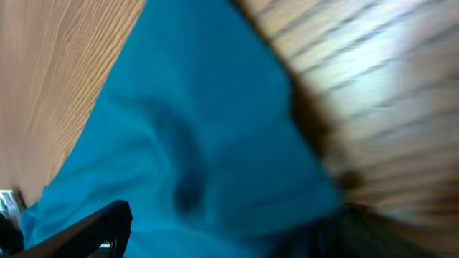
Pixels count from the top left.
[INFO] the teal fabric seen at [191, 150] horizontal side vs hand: left
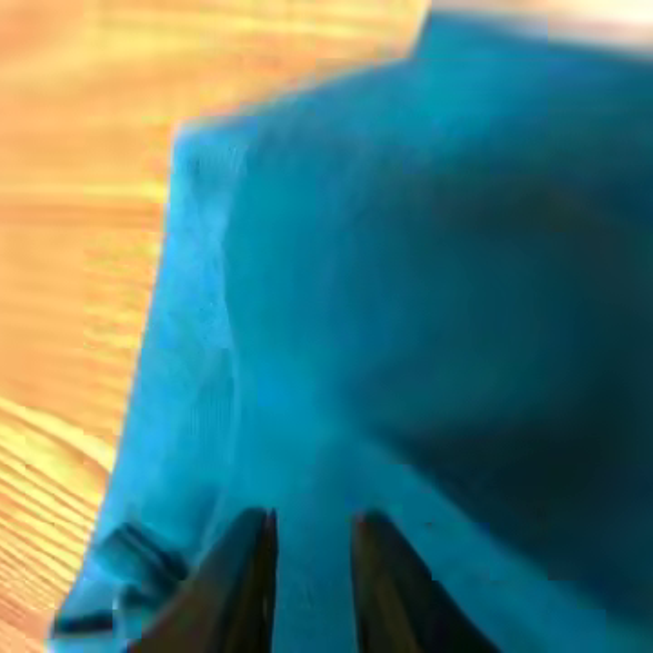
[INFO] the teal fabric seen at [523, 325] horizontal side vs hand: right
